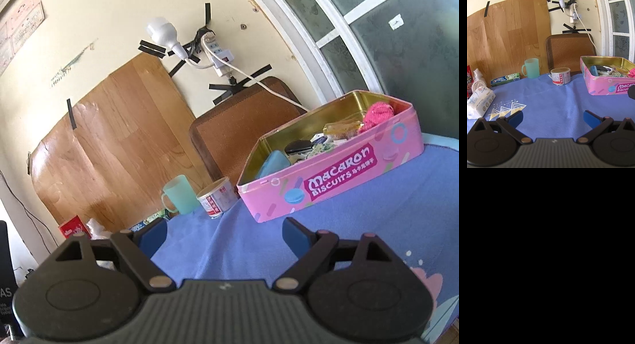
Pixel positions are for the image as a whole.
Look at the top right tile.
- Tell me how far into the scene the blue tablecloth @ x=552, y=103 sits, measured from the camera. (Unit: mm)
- The blue tablecloth @ x=552, y=103 sits about 305 mm away.
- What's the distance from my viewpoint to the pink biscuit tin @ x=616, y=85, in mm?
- Around 274 mm.
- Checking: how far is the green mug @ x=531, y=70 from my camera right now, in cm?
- Approximately 52.9 cm.
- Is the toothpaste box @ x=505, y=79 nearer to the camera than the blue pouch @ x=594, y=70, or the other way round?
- That would be the blue pouch.
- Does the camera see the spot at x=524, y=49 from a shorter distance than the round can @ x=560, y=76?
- No.
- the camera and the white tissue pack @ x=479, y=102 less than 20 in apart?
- Yes.
